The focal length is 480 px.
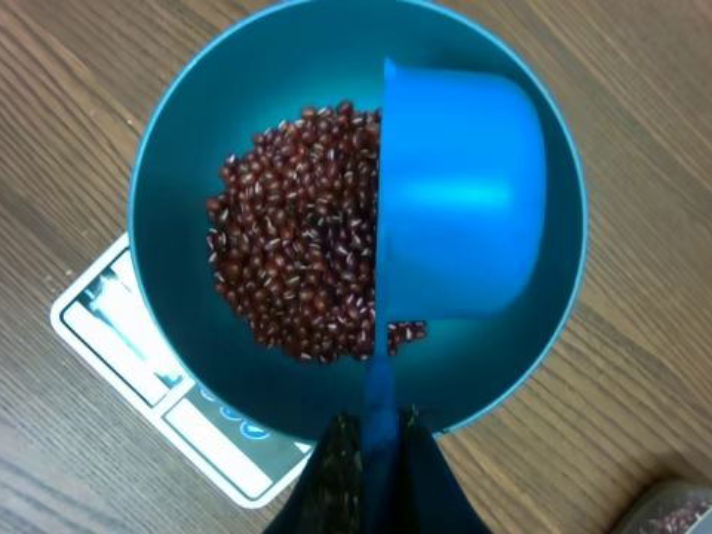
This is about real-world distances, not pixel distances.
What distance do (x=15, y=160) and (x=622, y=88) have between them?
0.35 meters

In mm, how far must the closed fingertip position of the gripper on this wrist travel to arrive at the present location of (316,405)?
109

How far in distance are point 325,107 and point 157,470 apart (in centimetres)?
21.5

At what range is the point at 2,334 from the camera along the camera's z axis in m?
0.27

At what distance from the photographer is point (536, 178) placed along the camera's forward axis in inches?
5.12

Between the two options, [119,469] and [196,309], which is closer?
[196,309]

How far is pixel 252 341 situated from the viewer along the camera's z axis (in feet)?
0.72

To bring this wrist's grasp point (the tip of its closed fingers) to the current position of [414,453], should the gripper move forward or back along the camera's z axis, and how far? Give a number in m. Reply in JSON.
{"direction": "back", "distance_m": 0.021}

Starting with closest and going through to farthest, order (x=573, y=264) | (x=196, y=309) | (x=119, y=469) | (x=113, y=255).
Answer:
(x=573, y=264)
(x=196, y=309)
(x=113, y=255)
(x=119, y=469)

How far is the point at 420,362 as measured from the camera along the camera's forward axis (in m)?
0.23

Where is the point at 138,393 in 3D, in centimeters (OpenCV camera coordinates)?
(-11.2, 6.6, 25.8)

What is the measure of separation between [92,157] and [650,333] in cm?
34.0

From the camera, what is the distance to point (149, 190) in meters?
0.18

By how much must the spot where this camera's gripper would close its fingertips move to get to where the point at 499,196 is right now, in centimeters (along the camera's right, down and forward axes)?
(3.1, -5.3, 3.2)

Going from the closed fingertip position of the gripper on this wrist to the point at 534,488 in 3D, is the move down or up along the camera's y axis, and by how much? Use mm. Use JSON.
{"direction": "down", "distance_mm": 100}

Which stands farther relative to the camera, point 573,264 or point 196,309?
point 196,309

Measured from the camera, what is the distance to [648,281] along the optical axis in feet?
0.93

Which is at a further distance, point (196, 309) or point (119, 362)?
point (119, 362)

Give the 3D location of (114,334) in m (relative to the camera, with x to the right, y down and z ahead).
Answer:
(-0.123, 0.035, 0.255)

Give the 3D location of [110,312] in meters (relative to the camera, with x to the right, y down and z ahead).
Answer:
(-0.124, 0.023, 0.254)

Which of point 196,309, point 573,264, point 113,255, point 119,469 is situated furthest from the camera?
point 119,469

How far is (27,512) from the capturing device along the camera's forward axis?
27.1cm

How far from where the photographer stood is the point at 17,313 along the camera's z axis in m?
0.27

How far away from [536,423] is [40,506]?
0.920 ft

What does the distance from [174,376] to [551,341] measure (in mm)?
187

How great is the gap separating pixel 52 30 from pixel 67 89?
0.106 ft

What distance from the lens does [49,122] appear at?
26.8 centimetres
